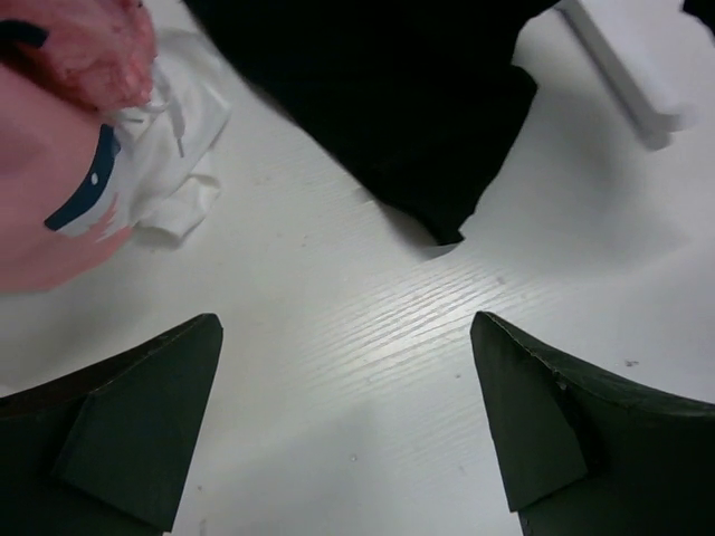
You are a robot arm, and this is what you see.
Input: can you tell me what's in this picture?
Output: a pale surface seen between two dark gripper fingers, with a black piece of what looks like cloth at the top, a crumpled pinkish-red and white pile on the left, and part of a long white object at the upper right.
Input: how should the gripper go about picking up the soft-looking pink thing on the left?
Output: pinch a loose fold of it gently and lift slowly so it doesn't drag the white material along.
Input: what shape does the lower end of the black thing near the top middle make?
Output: a tapered point
Input: Length of the straight line joining the black fabric @ (391, 101) and the point at (349, 260)? Roughly is fine.
Output: 0.14 m.
Input: Which of the two, the point at (664, 226) or the point at (189, 461), is further from the camera?
Output: The point at (664, 226).
